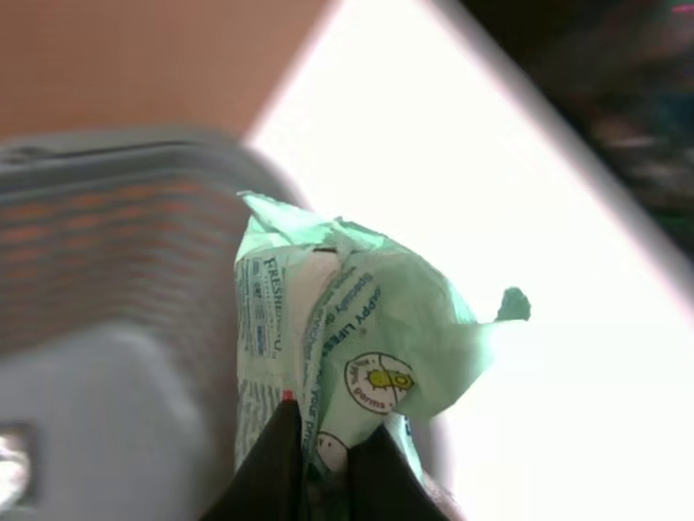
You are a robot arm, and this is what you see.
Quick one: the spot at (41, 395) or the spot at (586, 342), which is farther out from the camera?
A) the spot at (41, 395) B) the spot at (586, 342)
B)
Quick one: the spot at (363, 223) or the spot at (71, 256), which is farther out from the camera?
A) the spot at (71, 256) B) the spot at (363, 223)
B)
